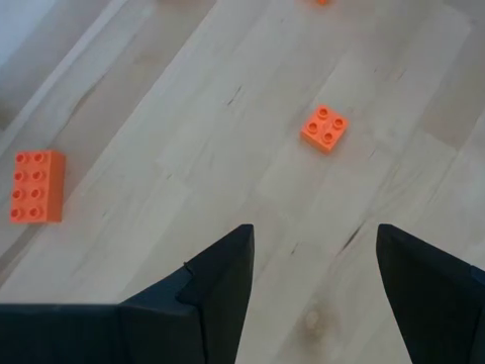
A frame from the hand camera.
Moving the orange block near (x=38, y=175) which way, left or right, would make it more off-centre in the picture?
Left
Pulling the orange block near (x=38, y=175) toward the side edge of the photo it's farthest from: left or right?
Right
